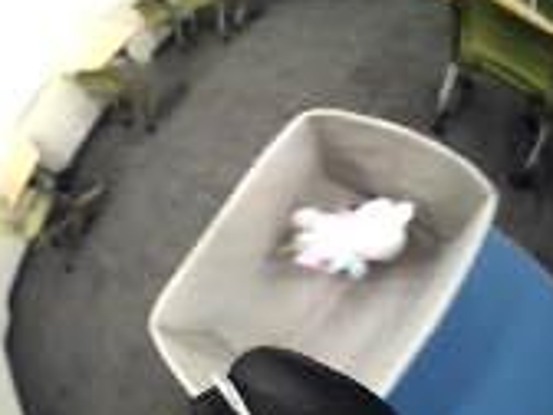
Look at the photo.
Q: Please verify whether the lens is less than 40 centimetres from the surface at 162,413.
A: No
Q: depth from camera for the surface at 185,47
Write numbers in words.
A: Two hundred forty-five centimetres
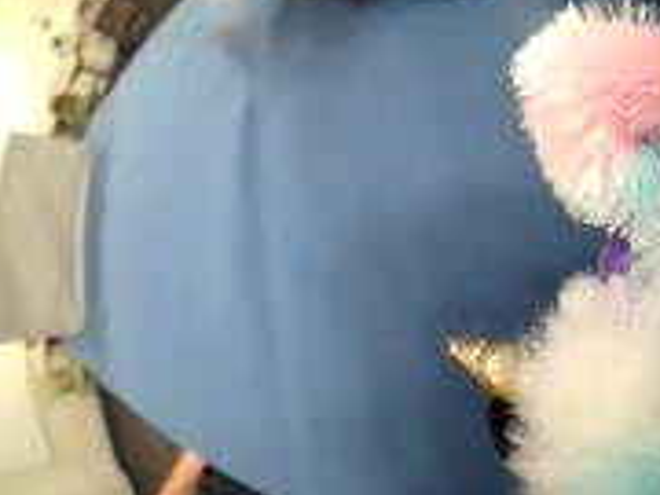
Q: Please verify whether the lens is less than 30 centimetres from the surface at 159,397.
A: Yes
Q: depth from camera for the surface at 390,31
Write numbers in words.
A: Ten centimetres
